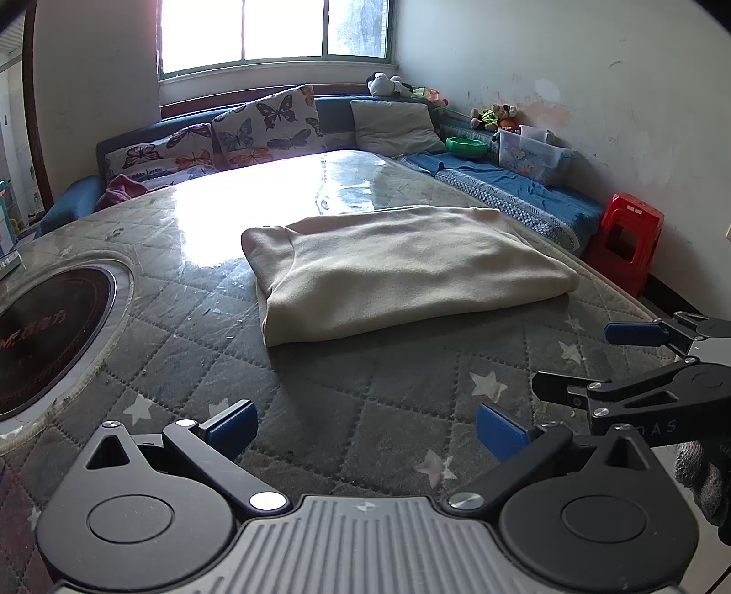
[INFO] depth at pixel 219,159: 1.55 m
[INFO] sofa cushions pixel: 270,124
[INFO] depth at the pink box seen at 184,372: not in frame
